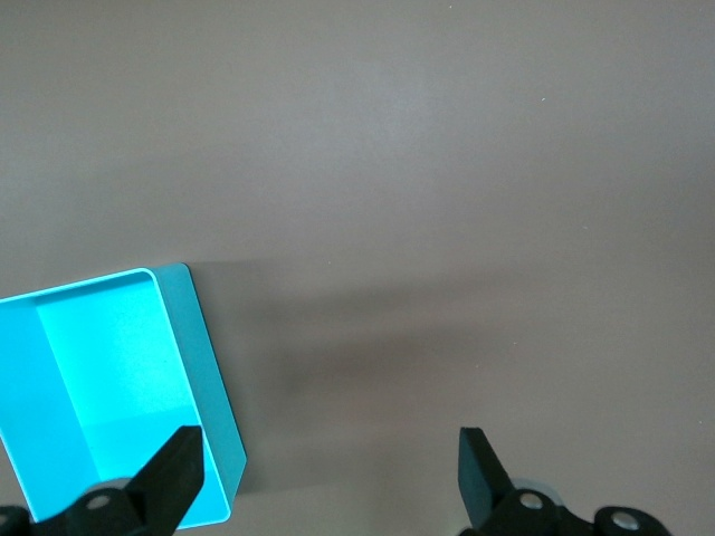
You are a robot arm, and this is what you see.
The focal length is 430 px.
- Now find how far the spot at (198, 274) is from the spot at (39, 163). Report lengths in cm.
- About 24.2 cm
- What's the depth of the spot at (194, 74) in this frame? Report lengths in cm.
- About 51.9 cm
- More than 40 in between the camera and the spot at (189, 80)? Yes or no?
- No
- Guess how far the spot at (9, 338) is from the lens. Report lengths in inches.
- About 20.9 in
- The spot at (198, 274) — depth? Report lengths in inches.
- About 22.3 in
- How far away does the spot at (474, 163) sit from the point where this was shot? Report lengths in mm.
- About 528 mm
